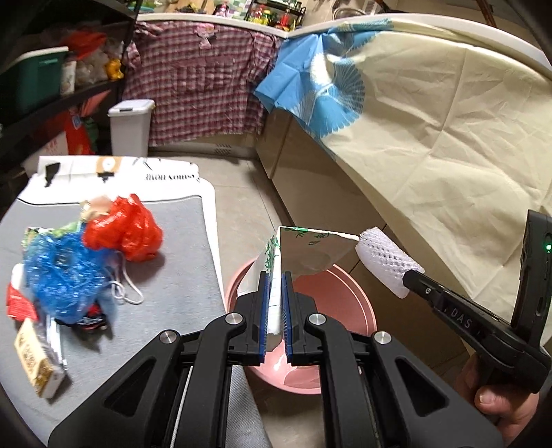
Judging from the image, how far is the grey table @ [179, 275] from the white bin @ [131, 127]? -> 85.3 centimetres
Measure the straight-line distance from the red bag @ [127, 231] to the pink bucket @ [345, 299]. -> 37.2 centimetres
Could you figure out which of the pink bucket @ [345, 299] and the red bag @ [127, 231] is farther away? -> the pink bucket
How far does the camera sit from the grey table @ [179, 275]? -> 23.2 centimetres
